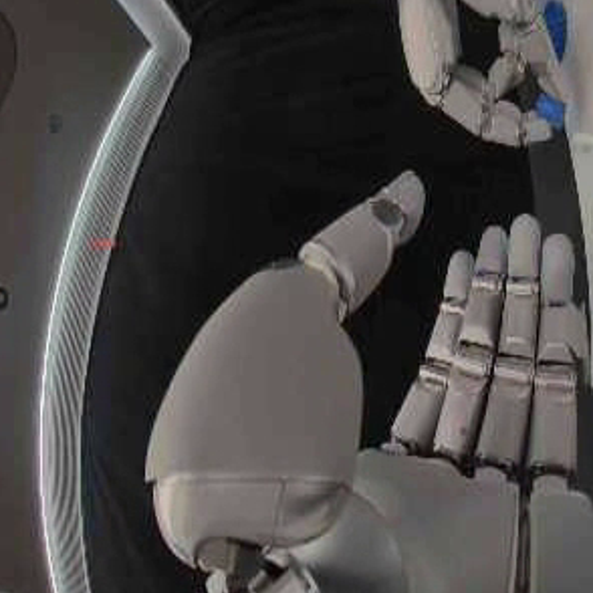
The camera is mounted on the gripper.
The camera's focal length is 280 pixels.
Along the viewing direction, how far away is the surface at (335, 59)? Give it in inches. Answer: ~34.7 inches
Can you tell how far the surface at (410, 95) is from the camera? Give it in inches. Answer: ~26.7 inches
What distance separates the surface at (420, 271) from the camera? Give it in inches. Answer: ~22.0 inches
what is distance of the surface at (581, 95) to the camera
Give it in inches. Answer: ~4.8 inches
